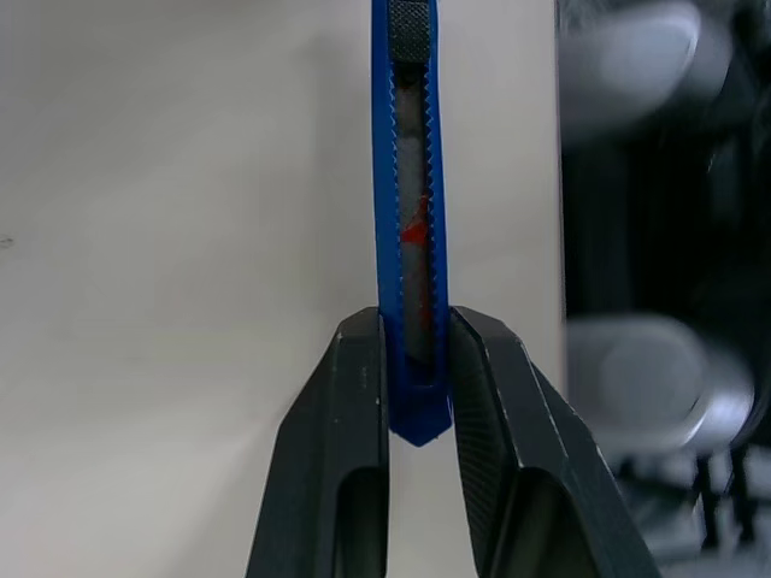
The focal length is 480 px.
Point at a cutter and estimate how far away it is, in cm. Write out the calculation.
Position in the image: (410, 217)
Endpoints: (375, 224), (443, 221)
Span in the image = √((443 − 375)² + (224 − 221)²) = 68 px
Real span ≈ 1.3 cm
Distance = focal length × real span / span in the image = 480 × 1.3 / 68 = 9.2 cm
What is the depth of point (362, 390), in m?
0.067
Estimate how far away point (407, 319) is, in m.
0.091
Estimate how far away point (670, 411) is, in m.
0.269
